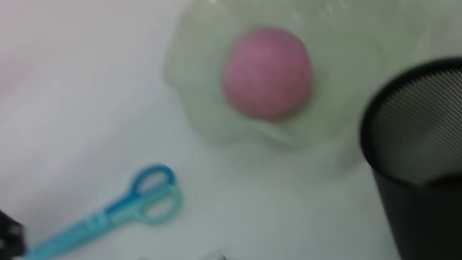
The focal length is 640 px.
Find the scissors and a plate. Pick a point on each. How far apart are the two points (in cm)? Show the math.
Scissors: at (106, 215), depth ≈ 46.3 cm
Plate: at (382, 1), depth ≈ 50.1 cm
Gap in the image plane ≈ 26.1 cm
Depth gap = 50.1 − 46.3 = 3.8 cm
Distance = √(gap in the image plane² + depth gap²) = √(26.1² + 3.8²) = 26.4 cm
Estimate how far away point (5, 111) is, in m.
0.589
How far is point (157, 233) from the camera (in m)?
0.450
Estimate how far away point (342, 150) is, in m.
0.444
